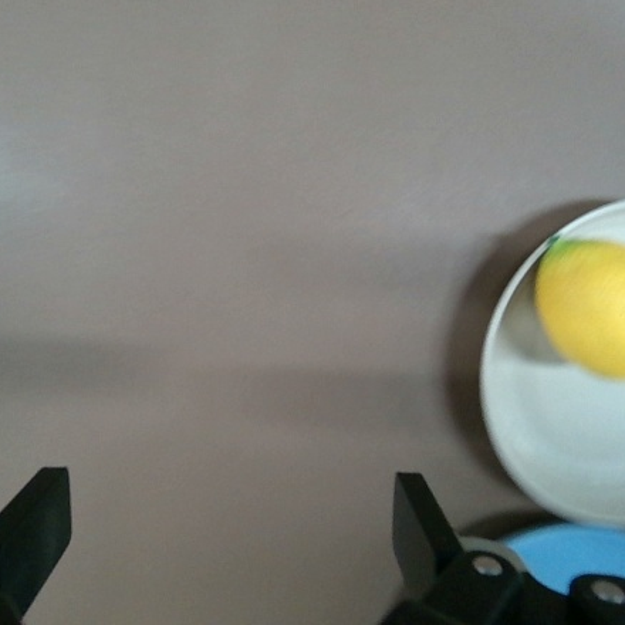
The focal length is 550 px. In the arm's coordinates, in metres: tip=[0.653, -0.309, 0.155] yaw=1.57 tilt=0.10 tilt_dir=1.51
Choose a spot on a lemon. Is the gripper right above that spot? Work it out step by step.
Lemon: pixel (608, 310)
Spot straight below the gripper: (223, 376)
Gap right in the picture ≈ 0.187 m
Gap up in the picture ≈ 0.039 m
Picture right, in the arm's axes = (cos(yaw), sin(yaw)) = (cos(1.57), sin(1.57)) = (0.001, 1.000)
Picture up, in the arm's axes = (-sin(yaw), cos(yaw)) = (-1.000, 0.001)
Move = gap right * picture right + gap up * picture up = 0.187 * (0.001, 1.000) + 0.039 * (-1.000, 0.001) = (-0.039, 0.187) m
Goal = tip + move = (0.653, -0.309) + (-0.039, 0.187) = (0.614, -0.122) m
Length of the move = sqrt((-0.039)^2 + 0.187^2) = 0.191 m
Lined up (within 0.02 m)? 0.191 >= 0.02, so no
